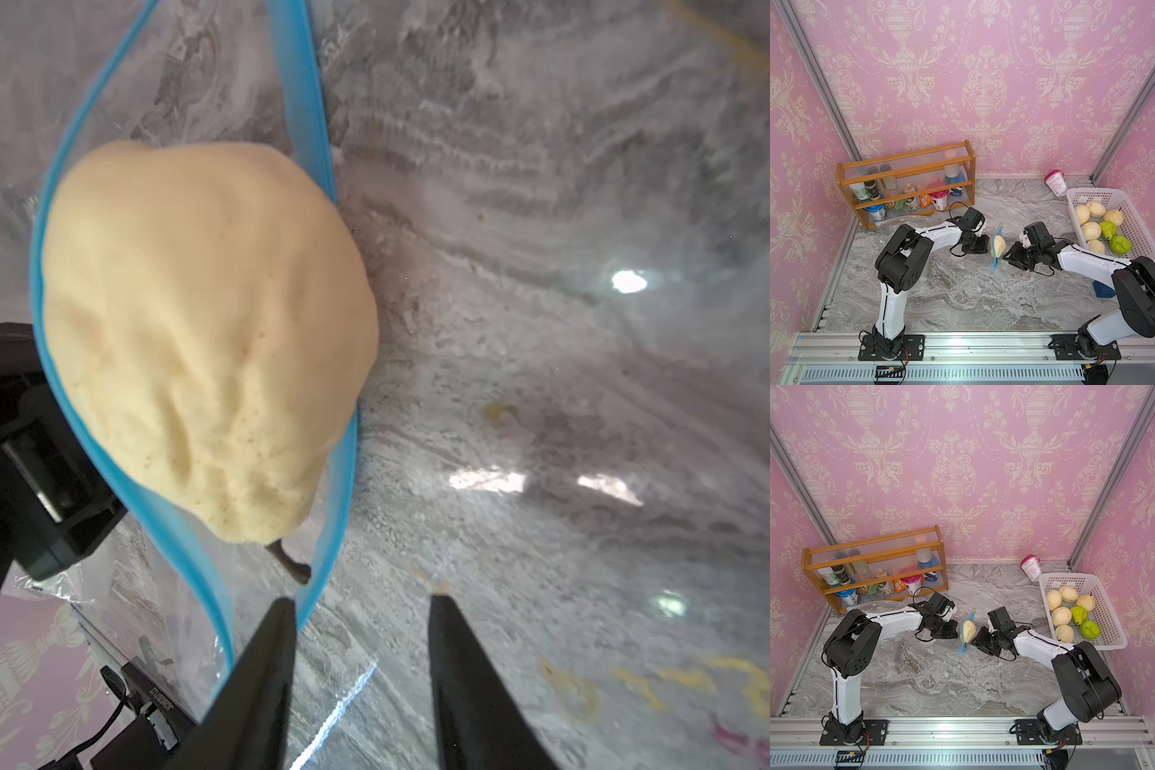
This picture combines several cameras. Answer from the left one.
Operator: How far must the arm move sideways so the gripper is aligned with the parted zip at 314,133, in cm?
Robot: Left by 1.3 cm
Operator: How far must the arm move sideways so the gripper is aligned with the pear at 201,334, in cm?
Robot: Left by 2.8 cm
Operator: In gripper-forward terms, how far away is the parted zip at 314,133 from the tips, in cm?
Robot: ~6.6 cm
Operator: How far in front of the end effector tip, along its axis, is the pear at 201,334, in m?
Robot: ~0.009 m
